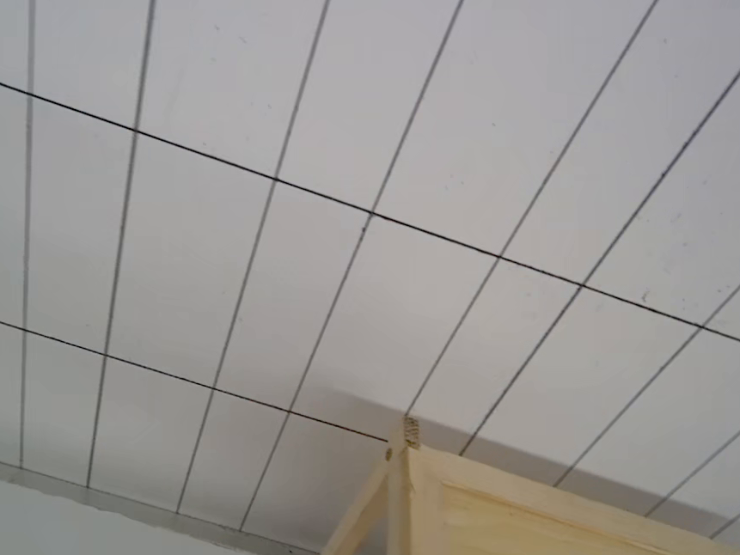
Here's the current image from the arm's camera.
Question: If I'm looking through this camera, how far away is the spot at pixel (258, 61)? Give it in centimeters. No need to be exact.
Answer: The camera is 29 centimeters from the spot at pixel (258, 61).

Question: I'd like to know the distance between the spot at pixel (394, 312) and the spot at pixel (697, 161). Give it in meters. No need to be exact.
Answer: Just about 0.17 meters.

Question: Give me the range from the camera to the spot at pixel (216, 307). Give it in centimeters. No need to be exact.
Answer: 36 centimeters, roughly.

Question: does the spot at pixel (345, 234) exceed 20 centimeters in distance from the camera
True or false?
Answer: True.

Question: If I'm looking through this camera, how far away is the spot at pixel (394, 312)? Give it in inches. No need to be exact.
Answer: Its depth is about 14 inches.

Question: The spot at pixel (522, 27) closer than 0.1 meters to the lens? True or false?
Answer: False.

